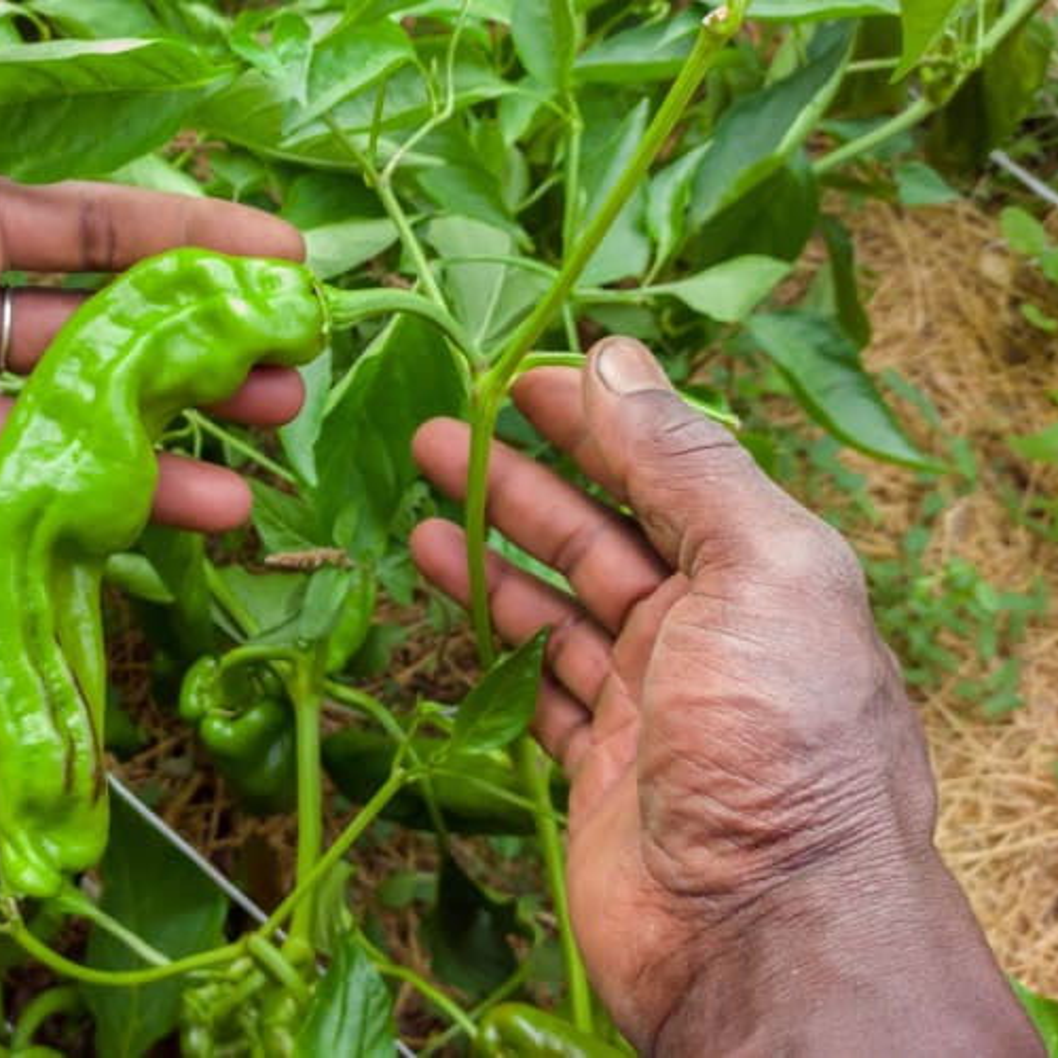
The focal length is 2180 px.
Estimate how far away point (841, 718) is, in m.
0.488
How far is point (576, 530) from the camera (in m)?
0.587
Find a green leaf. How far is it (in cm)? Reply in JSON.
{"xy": [53, 108], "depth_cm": 50.0}
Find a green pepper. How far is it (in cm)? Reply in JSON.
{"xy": [94, 517], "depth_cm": 53.3}
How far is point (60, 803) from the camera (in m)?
0.532
